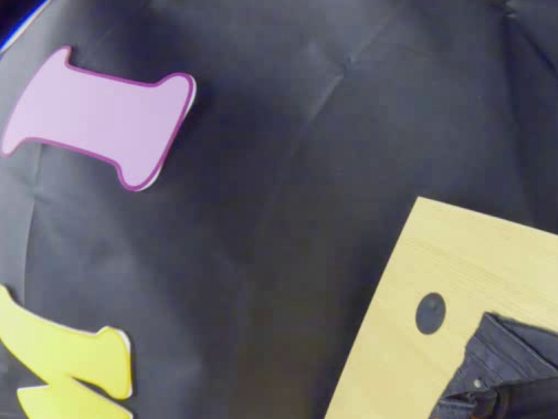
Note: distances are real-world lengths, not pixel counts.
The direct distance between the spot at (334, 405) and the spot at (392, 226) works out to 38 centimetres.
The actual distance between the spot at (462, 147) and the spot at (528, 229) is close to 27 centimetres.
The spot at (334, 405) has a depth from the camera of 55 centimetres.
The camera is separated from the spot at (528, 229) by 28 centimetres.
